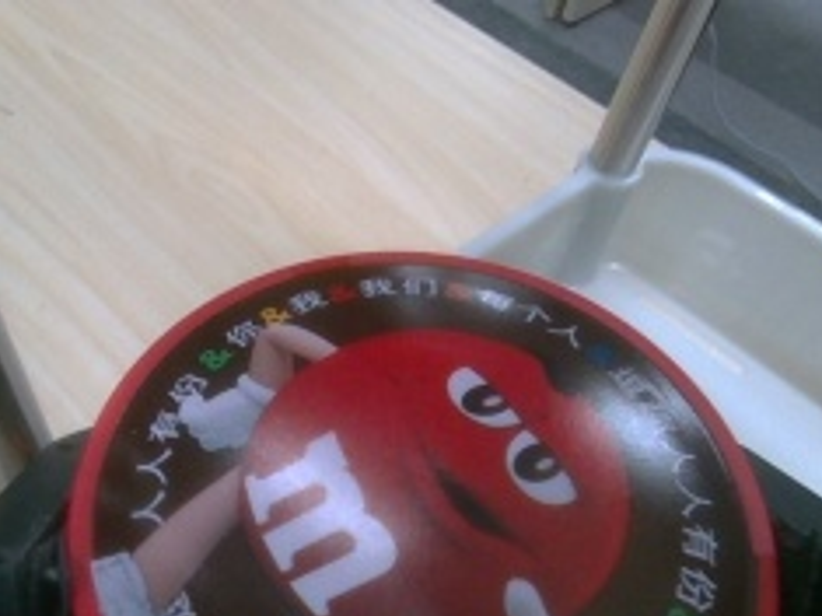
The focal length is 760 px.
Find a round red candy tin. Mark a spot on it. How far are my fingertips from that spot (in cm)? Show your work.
Where the fingertips would meet: at (377, 464), depth: about 11.2 cm
Round red candy tin: at (424, 565), depth: about 7.2 cm
Ahead = object depth - fingertip depth = 7.2 - 11.2 = -4.0 cm
Right of the fingertips: about 0.1 cm
Down from the fingertips: about 0.7 cm
Total distance = sqrt(ahead^2 + right^2 + down^2) = sqrt((-4.0)^2 + 0.1^2 + 0.7^2) = 4.1 cm
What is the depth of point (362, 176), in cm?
28.0
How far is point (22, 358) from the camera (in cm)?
22.7
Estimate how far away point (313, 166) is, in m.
0.28
